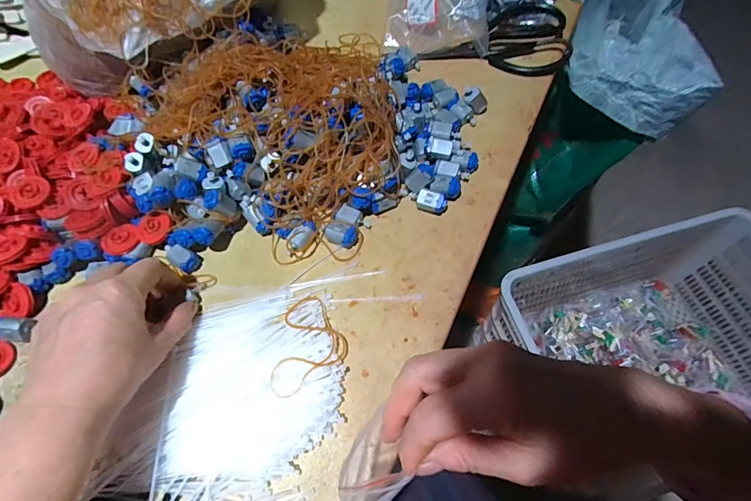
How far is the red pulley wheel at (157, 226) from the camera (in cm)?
37.1
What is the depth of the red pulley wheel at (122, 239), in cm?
37.1
